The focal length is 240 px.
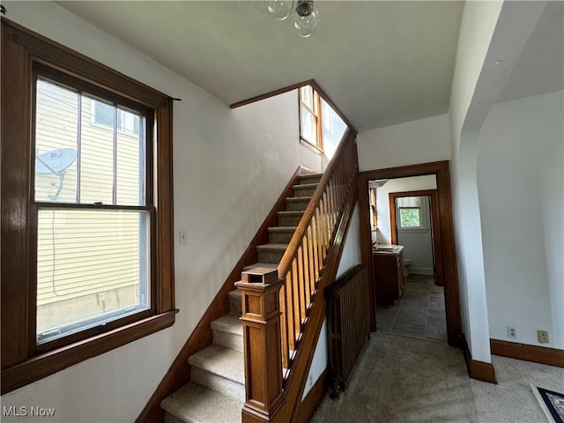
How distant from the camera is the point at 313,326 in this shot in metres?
1.93

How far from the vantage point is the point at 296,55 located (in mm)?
1690

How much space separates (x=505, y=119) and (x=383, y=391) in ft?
9.61

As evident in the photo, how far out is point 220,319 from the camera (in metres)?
2.13

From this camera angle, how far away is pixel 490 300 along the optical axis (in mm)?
2566

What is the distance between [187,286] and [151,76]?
158cm

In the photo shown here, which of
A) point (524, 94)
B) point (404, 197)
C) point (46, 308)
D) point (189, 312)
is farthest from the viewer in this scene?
point (404, 197)

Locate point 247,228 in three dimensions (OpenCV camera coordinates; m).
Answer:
(-0.38, 0.19, 2.65)

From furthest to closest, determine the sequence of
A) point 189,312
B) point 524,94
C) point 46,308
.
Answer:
point 524,94 > point 189,312 > point 46,308

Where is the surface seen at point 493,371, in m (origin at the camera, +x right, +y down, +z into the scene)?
(1.83, 1.38, 2.11)

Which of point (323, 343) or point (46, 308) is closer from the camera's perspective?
point (46, 308)

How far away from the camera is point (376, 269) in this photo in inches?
169

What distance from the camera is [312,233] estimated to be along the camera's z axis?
201 cm

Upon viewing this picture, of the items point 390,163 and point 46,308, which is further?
point 390,163

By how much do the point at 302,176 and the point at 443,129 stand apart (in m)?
1.89

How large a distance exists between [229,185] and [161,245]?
92 centimetres

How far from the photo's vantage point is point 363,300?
9.18 feet

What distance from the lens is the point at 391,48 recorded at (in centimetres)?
169

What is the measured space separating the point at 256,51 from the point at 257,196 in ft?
4.98

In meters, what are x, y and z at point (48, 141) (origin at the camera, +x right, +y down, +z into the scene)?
(-1.25, -0.38, 1.31)

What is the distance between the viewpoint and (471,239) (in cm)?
218

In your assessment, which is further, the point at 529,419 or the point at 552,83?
the point at 552,83

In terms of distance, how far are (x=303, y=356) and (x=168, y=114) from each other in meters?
2.06
